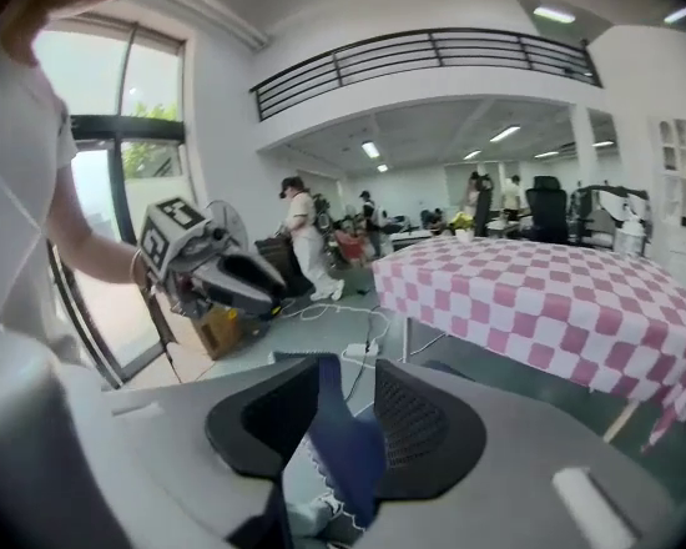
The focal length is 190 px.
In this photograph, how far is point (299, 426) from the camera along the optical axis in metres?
0.084

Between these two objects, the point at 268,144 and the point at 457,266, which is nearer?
the point at 457,266

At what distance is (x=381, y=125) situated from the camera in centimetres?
304.4

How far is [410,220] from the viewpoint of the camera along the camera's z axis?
660.2 cm

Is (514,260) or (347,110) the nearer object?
(514,260)

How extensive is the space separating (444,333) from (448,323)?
0.859 m

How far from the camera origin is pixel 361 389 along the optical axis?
3.348 feet

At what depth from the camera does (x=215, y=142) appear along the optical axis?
1.968 metres

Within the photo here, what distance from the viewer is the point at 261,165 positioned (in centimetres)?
283.5

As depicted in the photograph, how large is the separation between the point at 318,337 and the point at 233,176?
99.89 inches

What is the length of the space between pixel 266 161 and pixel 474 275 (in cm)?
363.0

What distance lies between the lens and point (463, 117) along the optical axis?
2595mm

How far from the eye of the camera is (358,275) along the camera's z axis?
3.075m

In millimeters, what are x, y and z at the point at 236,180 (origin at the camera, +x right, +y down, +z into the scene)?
(-1586, -1386, 2396)

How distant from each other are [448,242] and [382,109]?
2407 millimetres

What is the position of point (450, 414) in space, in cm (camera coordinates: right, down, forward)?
(3.8, 5.0, 5.2)

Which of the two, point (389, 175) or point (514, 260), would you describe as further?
point (389, 175)
